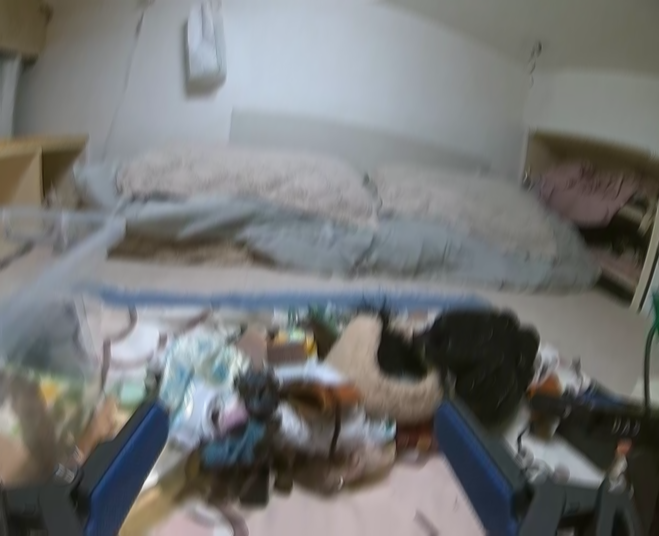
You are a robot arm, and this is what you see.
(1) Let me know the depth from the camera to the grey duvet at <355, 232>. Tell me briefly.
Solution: It's about 81.3 cm away.
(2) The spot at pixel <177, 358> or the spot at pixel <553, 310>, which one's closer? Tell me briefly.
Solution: Closer: the spot at pixel <177, 358>
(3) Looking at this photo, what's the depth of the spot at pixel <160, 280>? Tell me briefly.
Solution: I'd say 60.4 cm.
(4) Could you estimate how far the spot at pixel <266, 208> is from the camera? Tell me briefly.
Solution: About 75.8 cm.
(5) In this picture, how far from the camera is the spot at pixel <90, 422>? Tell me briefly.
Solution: It's 19.1 cm away.
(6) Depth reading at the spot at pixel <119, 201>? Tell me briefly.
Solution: Depth: 64.7 cm.
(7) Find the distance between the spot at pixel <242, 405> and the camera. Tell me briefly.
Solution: Somewhere near 24.8 cm.
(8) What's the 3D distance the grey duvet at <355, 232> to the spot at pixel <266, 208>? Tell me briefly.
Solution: Estimated: 22.2 cm.
